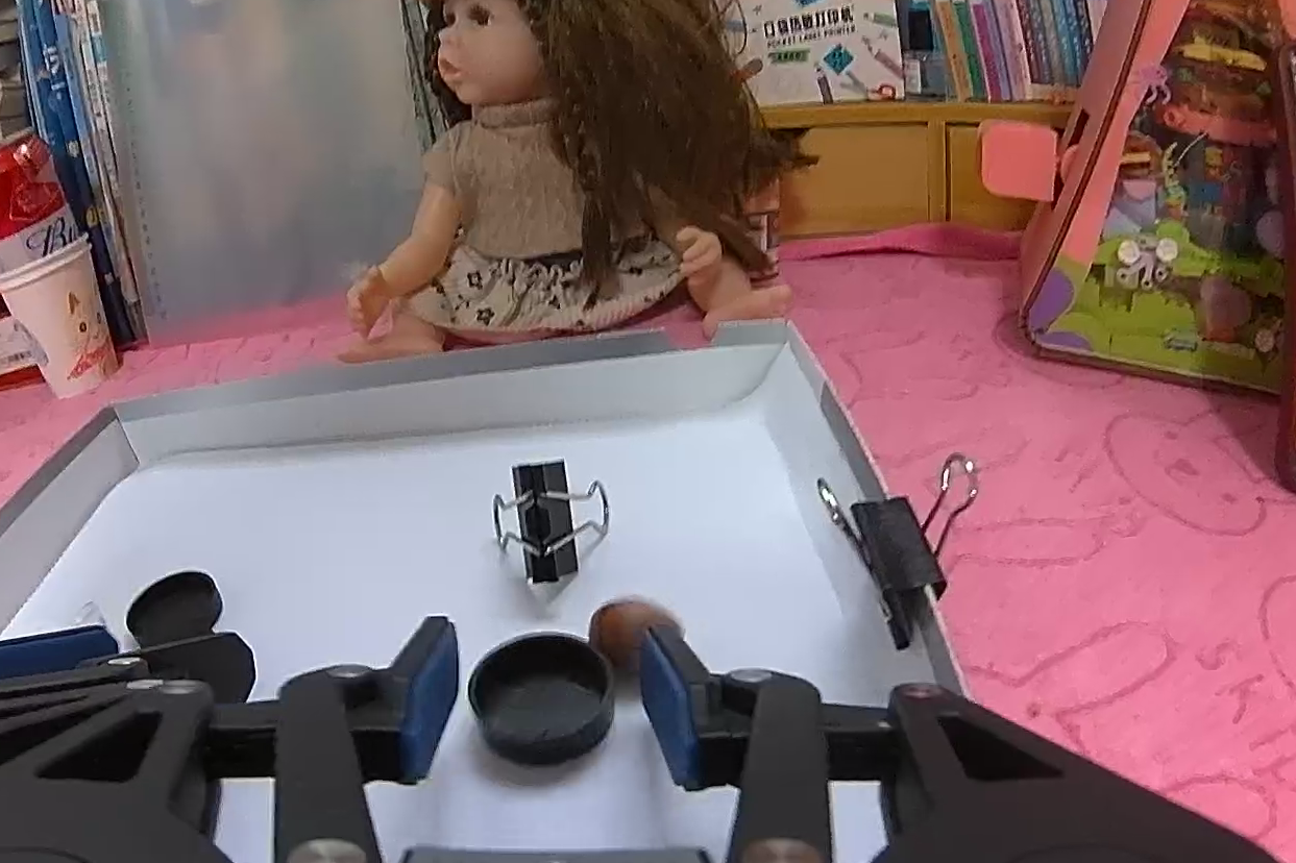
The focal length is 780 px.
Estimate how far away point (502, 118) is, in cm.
36.6
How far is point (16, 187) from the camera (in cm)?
38.6
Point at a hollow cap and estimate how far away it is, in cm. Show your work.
Location: (542, 709)
Edges: (475, 720), (612, 678)
Size in the image = sqrt((612 - 475)**2 + (720 - 678)**2) = 143 px
Real size ~ 3.4 cm
Distance = focal length * real size / size in the image = 780 * 3.4 / 143 = 18.5 cm
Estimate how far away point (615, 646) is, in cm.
18.2
